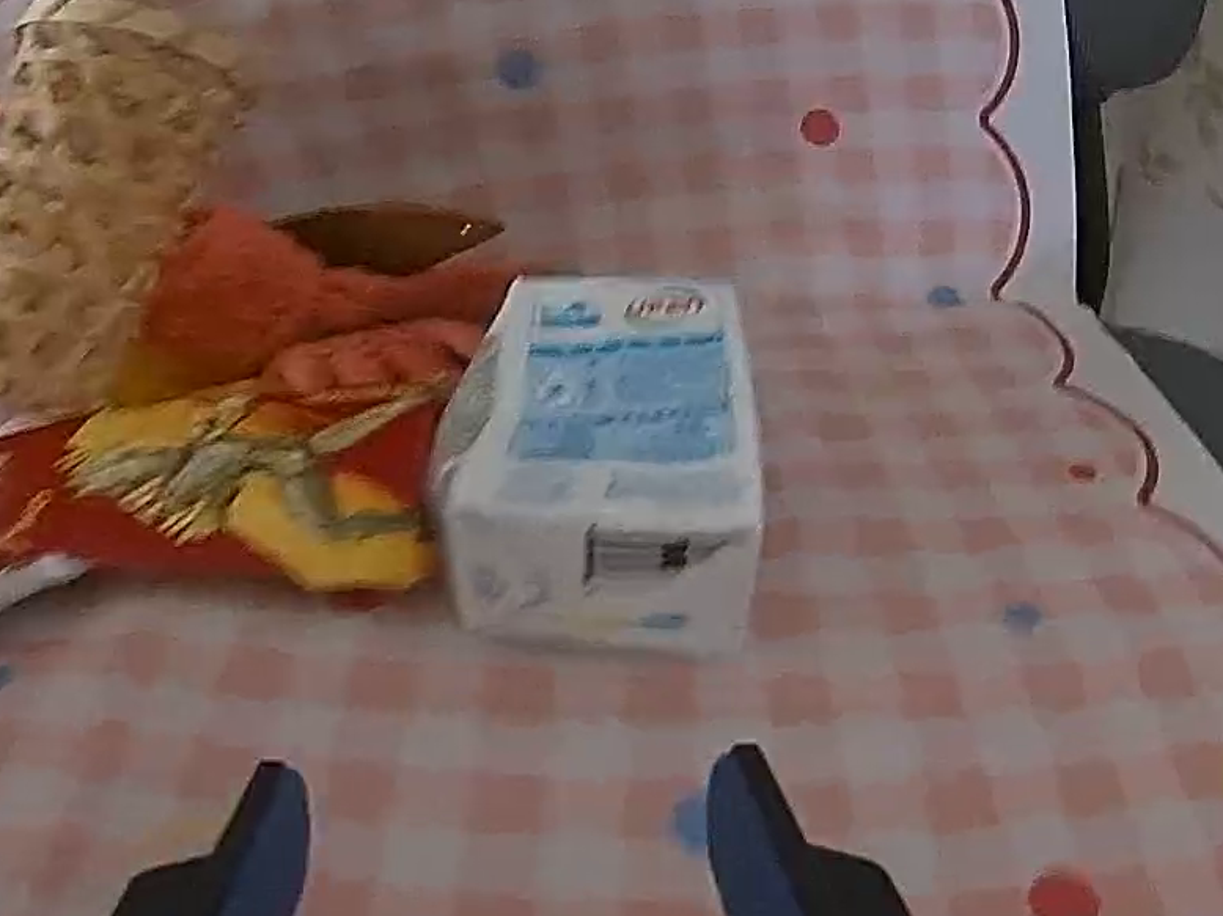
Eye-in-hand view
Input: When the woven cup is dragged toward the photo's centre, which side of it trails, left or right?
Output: left
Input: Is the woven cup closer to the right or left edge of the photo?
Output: left
